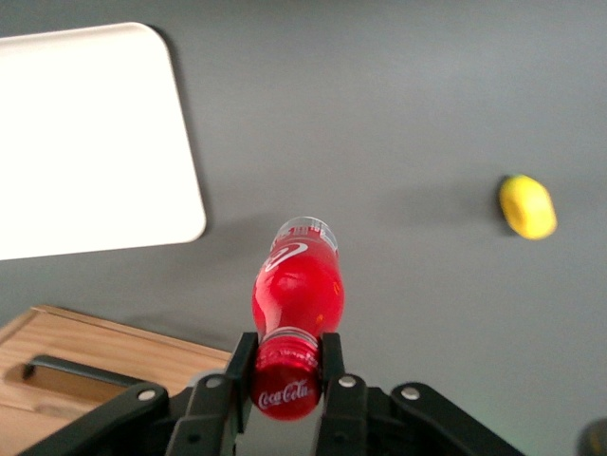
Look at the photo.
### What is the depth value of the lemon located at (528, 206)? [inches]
I'd say 17.4 inches.

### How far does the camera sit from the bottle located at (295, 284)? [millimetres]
178 millimetres from the camera.

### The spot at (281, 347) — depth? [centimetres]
Estimated at 13.3 centimetres.

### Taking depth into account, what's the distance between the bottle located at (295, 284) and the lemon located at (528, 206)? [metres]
Somewhere around 0.384 metres.

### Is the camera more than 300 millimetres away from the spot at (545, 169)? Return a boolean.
true

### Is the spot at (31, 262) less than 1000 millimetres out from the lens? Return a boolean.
true

